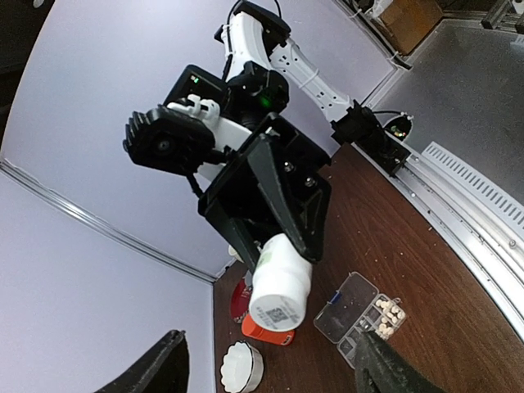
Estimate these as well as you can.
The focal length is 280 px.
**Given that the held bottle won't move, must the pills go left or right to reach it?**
left

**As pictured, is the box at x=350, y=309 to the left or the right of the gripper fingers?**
right

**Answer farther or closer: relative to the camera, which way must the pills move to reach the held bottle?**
closer

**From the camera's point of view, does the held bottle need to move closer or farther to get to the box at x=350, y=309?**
farther

